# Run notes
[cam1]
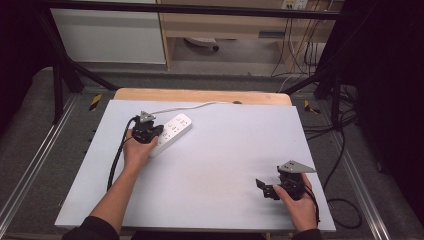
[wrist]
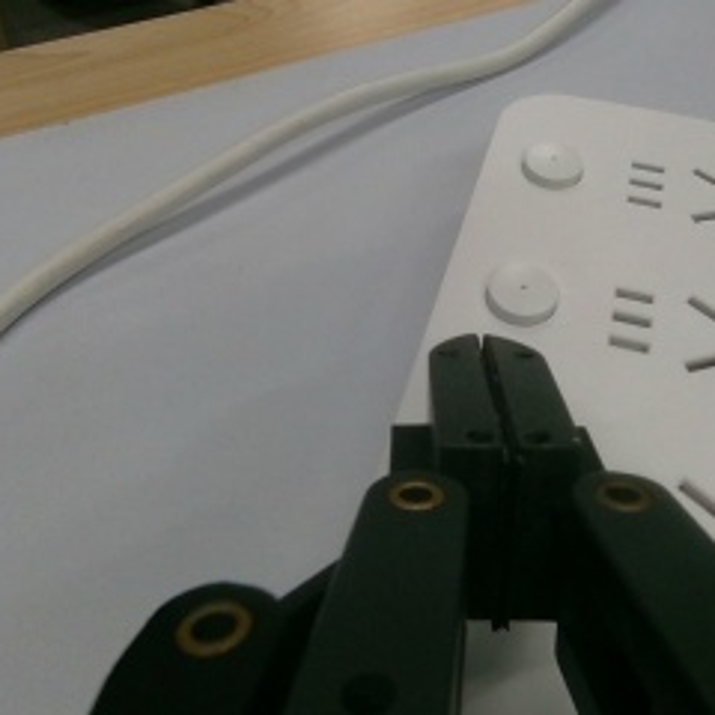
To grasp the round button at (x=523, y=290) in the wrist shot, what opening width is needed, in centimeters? 1.4 cm.
